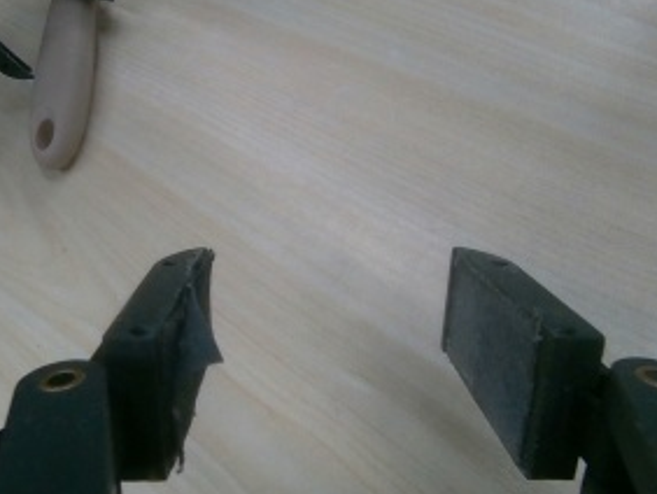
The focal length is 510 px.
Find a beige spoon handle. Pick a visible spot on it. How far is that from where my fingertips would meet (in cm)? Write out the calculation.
Where the fingertips would meet: at (323, 281), depth ≈ 11.2 cm
Beige spoon handle: at (66, 61), depth ≈ 21.8 cm
Ahead = object depth - fingertip depth = 21.8 - 11.2 = 10.6 cm
Right of the fingertips ≈ -10.2 cm
Down from the fingertips ≈ -8.8 cm
Total distance = √(ahead² + right² + down²) = √(10.6² + (-10.2)² + (-8.8)²) = 17.1 cm
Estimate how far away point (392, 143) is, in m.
0.173
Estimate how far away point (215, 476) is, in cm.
14.5
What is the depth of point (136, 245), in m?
0.185
